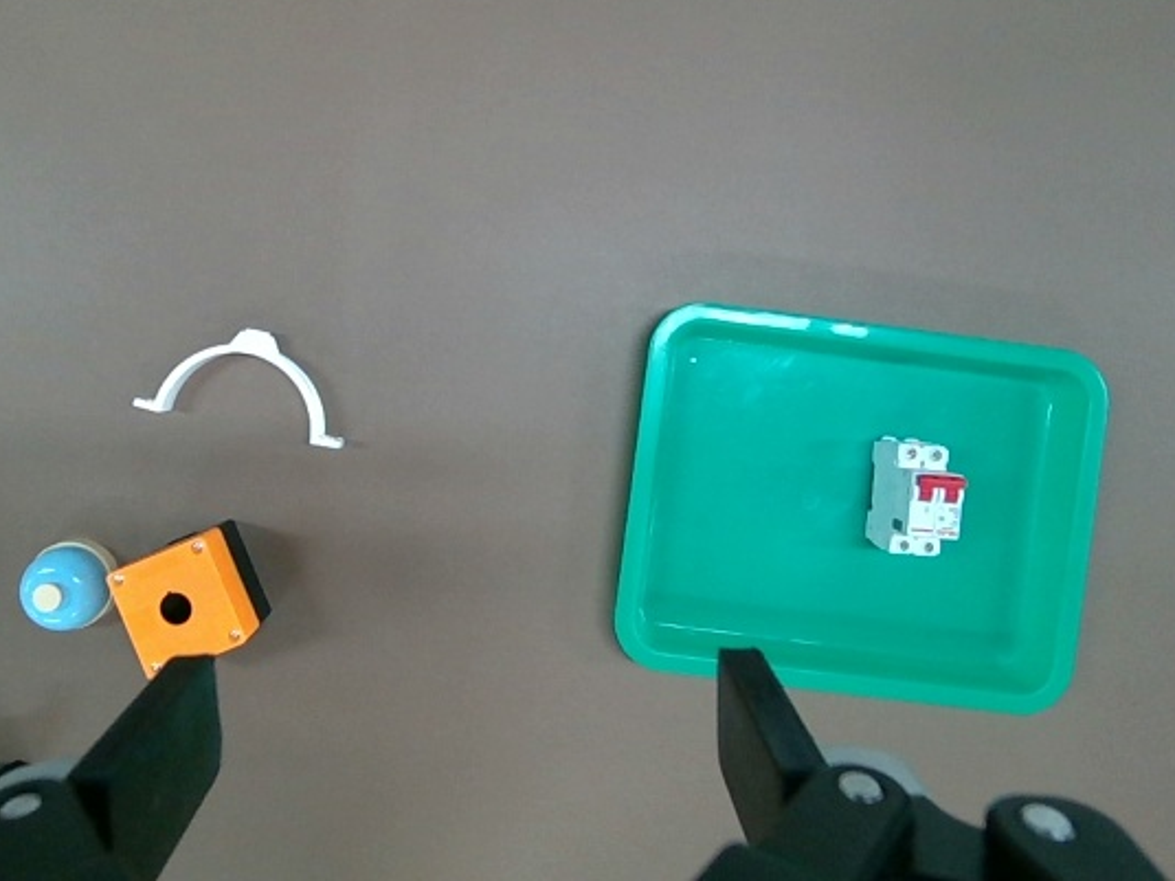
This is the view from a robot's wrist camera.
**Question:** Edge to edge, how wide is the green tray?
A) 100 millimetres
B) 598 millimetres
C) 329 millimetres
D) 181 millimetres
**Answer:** C

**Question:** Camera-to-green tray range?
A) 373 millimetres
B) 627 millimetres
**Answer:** B

